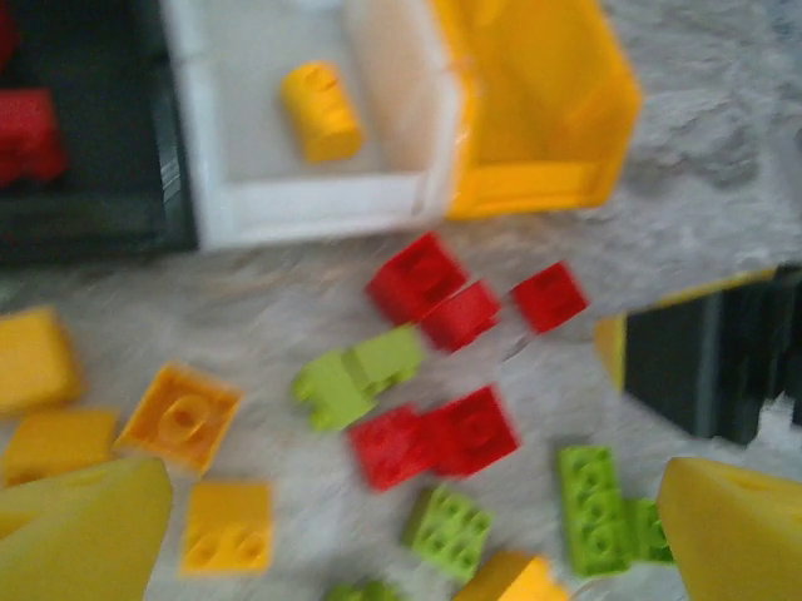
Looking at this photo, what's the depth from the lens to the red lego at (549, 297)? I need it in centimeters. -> 28.2 centimeters
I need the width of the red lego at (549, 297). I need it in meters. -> 0.036 meters
